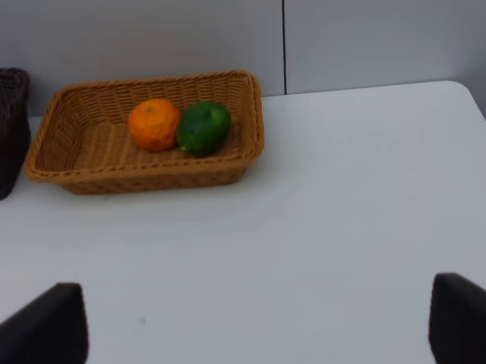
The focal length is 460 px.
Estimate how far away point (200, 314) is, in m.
0.482
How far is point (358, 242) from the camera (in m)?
0.525
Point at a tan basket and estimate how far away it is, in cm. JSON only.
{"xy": [144, 178], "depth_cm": 57.5}
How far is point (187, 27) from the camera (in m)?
0.638
